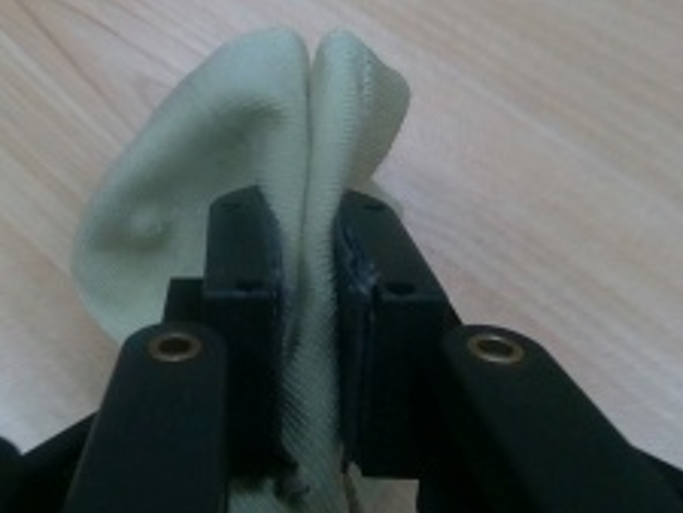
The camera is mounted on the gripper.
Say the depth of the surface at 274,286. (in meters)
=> 0.077
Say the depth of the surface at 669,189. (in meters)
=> 0.163
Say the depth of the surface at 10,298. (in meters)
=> 0.130
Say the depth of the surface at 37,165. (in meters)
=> 0.143
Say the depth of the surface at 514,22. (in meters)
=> 0.176
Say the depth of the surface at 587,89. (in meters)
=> 0.171
